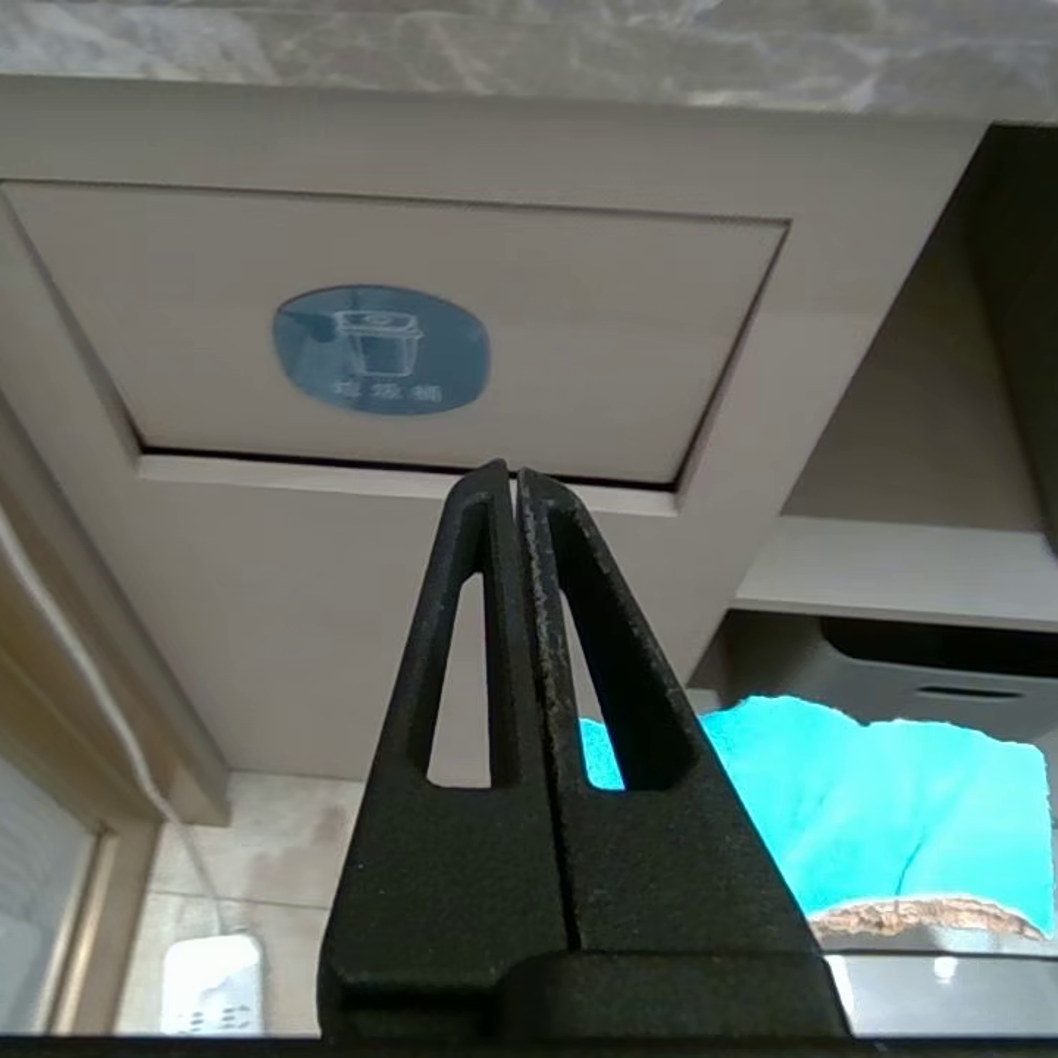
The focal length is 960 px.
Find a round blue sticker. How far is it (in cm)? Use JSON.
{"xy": [379, 347], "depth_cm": 43.3}
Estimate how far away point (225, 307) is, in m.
0.416
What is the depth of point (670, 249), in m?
0.360
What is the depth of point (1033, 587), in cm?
60.9
